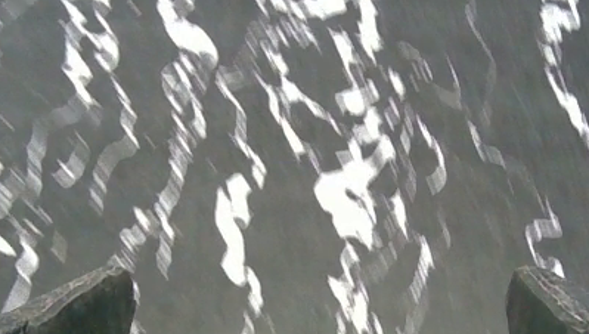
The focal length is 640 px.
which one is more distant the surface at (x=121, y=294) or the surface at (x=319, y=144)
the surface at (x=319, y=144)
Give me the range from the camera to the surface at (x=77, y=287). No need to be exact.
13cm
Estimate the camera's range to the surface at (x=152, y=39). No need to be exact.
37cm
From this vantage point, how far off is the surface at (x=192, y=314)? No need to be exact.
27cm
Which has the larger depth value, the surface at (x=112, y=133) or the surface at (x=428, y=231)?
the surface at (x=112, y=133)
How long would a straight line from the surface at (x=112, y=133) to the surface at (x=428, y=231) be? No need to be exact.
16cm
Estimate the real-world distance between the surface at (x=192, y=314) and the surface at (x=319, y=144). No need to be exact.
10cm
